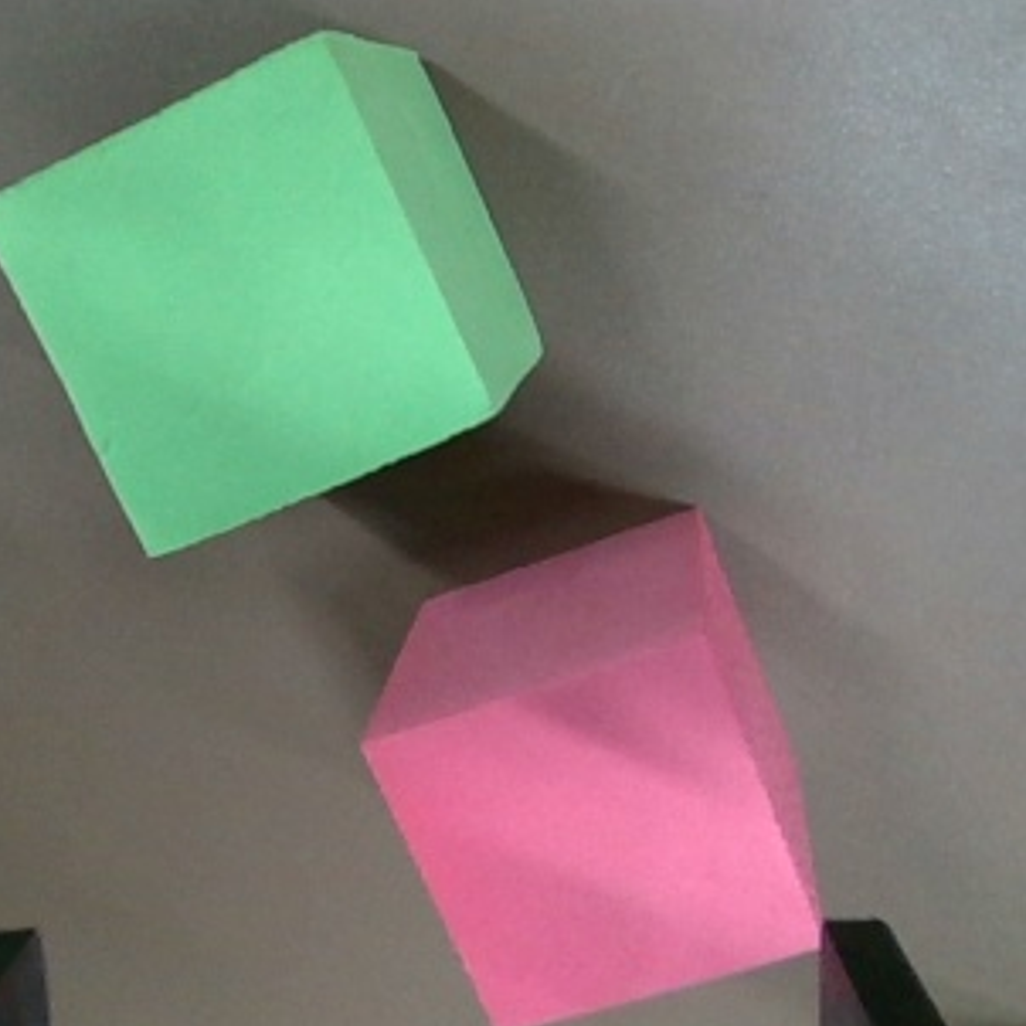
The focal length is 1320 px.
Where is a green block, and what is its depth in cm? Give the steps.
Position in the image: (263, 280)
Edge pixels: (181, 104), (366, 474)
Size in pixels = √((366 - 181)² + (474 - 104)²) = 414 px
Physical size ≈ 5.8 cm
Distance = focal length · physical size / size in pixels = 1320 · 5.8 / 414 = 18.5 cm
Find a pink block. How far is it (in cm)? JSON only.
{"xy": [579, 755], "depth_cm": 20.1}
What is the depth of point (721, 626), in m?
0.213
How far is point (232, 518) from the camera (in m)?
0.197
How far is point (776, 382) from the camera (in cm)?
24.3
